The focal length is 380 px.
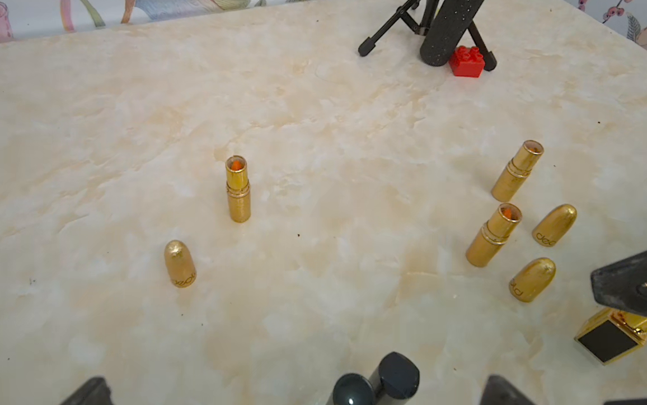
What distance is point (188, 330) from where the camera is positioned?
0.849 ft

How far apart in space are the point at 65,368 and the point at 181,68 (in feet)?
1.04

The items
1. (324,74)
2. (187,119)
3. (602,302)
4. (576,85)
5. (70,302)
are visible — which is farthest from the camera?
(576,85)

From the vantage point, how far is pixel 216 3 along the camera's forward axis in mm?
549

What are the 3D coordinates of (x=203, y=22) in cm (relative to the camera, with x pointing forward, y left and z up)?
(50.0, 16.7, 23.2)

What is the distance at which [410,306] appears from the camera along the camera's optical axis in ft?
0.95

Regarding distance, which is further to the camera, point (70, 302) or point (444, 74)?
point (444, 74)

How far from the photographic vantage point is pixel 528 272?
29.2 centimetres

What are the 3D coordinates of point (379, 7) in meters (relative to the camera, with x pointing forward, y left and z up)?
(0.580, -0.085, 0.284)

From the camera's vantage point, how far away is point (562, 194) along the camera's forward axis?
382 mm

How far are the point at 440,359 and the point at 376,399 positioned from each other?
101 millimetres

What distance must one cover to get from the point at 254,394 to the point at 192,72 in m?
0.34

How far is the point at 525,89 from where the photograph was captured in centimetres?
48.4

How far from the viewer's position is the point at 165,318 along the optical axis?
261 millimetres

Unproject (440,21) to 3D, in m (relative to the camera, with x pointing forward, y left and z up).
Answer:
(0.452, -0.137, 0.203)

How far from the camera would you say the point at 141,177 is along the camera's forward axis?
33.1 centimetres

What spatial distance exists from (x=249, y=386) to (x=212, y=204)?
0.14 meters

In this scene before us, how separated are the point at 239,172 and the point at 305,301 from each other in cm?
10.2

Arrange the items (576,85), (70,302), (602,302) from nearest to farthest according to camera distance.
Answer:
(602,302) → (70,302) → (576,85)

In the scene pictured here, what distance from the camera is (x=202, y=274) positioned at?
11.20 inches

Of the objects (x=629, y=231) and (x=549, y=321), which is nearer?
(x=549, y=321)

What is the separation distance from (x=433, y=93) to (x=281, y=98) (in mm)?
183

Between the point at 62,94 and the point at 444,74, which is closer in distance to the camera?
the point at 62,94
